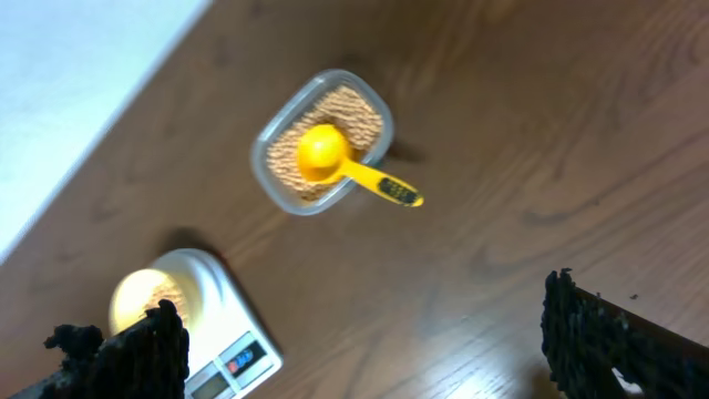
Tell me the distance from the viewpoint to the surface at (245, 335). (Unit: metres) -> 0.468 metres.
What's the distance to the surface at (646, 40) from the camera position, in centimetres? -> 35.8 centimetres.
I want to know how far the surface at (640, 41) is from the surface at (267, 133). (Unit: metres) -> 0.403 metres.
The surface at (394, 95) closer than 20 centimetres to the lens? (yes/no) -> No.
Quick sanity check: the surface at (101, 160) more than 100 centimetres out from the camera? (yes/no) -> No.
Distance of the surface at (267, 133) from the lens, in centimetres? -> 41.8 centimetres.
